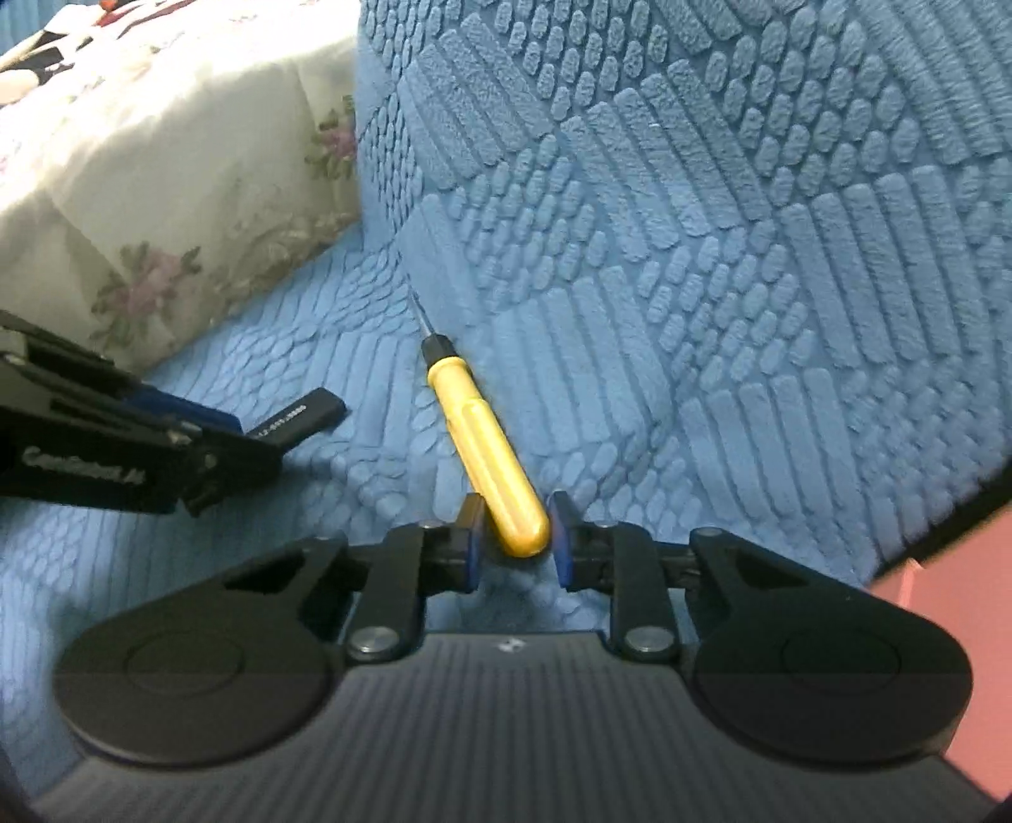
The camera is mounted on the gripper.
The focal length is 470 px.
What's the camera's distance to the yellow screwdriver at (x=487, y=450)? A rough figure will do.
Maybe 15 cm.
